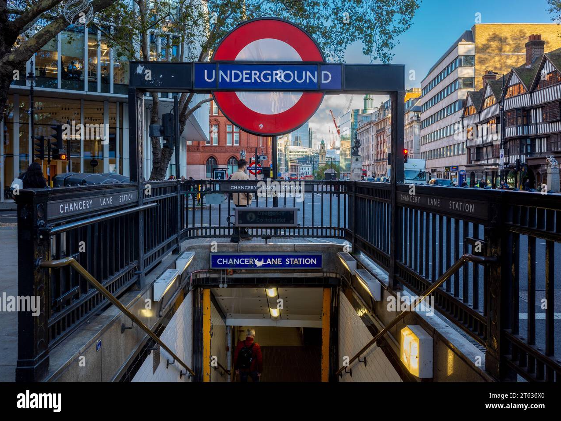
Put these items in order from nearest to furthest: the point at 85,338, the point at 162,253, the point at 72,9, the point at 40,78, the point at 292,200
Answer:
the point at 85,338, the point at 162,253, the point at 72,9, the point at 292,200, the point at 40,78

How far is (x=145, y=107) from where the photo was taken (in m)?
31.9

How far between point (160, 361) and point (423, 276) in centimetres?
348

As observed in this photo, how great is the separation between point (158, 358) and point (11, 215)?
20.5 metres

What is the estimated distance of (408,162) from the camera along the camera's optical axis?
138 feet

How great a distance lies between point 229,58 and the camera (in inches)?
205

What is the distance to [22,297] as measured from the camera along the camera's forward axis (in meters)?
2.94

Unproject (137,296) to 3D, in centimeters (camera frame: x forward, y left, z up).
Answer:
(495, 154, -92)

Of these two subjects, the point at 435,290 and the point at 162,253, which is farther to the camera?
the point at 162,253

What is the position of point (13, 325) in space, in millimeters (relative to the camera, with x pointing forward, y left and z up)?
(4419, 2561, -1101)

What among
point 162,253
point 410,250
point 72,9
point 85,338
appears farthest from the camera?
point 72,9

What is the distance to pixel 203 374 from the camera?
30.4ft

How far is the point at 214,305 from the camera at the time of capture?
11337 millimetres

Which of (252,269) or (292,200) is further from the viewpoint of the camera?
(292,200)

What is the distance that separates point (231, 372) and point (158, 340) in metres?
10.2

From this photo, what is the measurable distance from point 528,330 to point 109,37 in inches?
703

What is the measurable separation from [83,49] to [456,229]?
3238 cm

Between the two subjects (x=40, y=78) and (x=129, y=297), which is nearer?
(x=129, y=297)

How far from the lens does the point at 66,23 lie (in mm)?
10213

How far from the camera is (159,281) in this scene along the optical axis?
5633 millimetres

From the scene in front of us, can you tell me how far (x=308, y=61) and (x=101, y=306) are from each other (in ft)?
10.7

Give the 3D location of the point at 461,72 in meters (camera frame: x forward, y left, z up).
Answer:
(75.24, -29.59, 22.57)

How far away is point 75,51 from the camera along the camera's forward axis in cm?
3058
